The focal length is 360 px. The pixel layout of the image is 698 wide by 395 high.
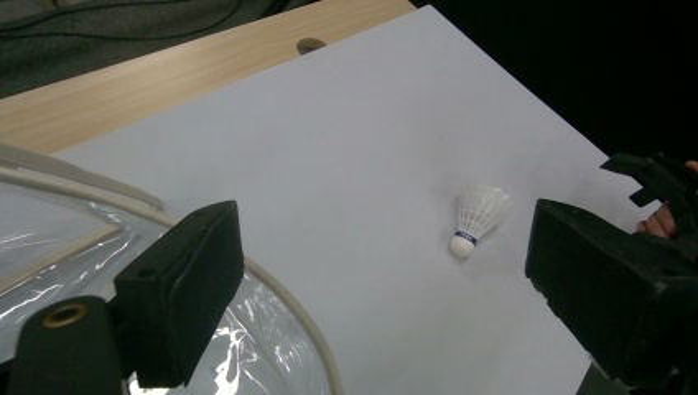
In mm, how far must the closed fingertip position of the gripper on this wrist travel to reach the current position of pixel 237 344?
235

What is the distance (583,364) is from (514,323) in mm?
86

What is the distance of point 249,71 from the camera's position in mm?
465

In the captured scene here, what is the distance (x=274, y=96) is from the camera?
42.9 centimetres

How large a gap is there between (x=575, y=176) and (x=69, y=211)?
60.1cm

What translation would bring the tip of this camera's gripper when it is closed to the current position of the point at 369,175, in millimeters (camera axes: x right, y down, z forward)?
(14, -32, 300)

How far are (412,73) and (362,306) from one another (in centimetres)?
34.8

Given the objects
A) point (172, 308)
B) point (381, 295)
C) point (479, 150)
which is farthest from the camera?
point (479, 150)

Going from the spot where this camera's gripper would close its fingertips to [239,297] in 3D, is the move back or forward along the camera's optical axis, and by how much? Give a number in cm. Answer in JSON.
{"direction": "forward", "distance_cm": 19.8}

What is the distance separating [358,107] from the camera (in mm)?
458

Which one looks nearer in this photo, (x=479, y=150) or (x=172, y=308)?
(x=172, y=308)

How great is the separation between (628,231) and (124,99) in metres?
0.655

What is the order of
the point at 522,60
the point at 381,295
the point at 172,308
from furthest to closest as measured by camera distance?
1. the point at 522,60
2. the point at 381,295
3. the point at 172,308

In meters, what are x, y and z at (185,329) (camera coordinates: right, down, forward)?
(-0.031, 0.026, 0.068)

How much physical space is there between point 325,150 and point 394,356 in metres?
0.227

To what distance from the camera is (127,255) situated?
30.1 centimetres

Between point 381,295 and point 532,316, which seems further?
point 532,316

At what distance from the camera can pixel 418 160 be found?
44.3cm

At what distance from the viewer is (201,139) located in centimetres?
37.4

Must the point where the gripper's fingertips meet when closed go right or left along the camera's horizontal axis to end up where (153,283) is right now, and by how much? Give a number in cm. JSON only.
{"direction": "left", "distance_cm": 4.4}

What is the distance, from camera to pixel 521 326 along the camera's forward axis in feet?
1.219

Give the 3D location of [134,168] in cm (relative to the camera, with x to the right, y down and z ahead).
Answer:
(-20.4, -2.7, 33.9)

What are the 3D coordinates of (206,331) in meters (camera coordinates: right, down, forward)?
(-0.031, 0.029, 0.077)

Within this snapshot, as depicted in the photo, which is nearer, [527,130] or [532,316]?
[532,316]

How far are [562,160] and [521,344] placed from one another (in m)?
0.289

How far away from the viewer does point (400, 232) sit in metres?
0.387

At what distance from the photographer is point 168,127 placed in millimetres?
370
